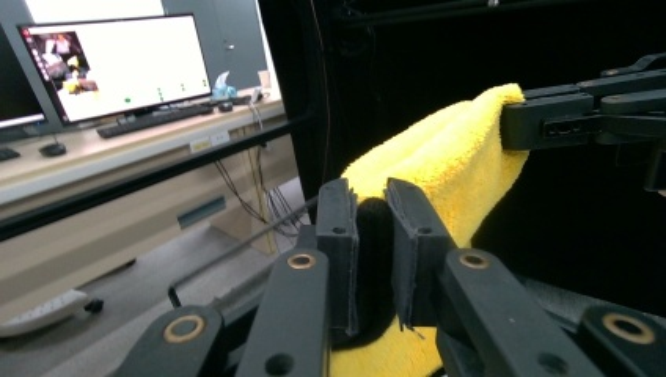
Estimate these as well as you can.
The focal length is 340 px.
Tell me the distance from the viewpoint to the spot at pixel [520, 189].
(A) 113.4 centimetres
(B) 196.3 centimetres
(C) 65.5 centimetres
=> A
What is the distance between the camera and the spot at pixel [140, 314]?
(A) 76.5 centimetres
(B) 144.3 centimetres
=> B
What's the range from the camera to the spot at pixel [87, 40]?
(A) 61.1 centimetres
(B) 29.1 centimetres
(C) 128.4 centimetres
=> C
